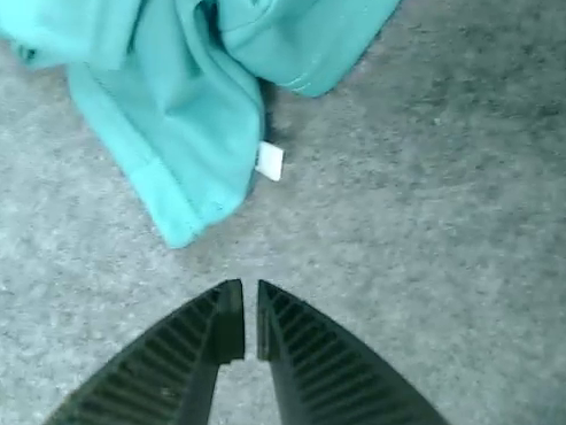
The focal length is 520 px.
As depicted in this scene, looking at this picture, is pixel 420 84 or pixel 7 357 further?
pixel 7 357

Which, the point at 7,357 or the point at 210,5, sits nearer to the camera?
the point at 210,5

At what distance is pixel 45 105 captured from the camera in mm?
235

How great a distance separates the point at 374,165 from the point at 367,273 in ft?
0.165

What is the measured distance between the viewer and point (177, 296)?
252 millimetres

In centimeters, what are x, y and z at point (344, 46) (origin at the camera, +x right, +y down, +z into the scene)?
(2.5, -6.8, 21.1)

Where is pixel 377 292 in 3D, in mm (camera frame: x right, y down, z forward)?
(44, 37, 242)

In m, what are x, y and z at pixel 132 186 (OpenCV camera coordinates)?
(-0.070, -0.012, 0.241)

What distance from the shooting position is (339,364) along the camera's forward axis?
0.101m

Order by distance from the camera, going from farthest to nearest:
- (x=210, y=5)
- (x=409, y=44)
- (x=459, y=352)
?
1. (x=459, y=352)
2. (x=409, y=44)
3. (x=210, y=5)

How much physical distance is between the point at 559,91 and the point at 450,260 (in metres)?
0.083

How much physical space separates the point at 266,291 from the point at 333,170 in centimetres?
10.9

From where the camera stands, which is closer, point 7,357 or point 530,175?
point 530,175

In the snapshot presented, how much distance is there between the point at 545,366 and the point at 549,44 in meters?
0.143

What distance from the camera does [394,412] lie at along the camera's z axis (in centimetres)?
8.7

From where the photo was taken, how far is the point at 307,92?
21.8cm

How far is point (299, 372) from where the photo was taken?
0.099 m

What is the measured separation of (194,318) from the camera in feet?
0.386

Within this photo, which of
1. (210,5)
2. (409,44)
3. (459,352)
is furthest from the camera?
(459,352)

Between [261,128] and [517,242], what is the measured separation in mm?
123

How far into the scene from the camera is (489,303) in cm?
23.8

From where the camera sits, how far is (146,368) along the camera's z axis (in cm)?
9.9

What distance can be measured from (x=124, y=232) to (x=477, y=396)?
0.184 metres
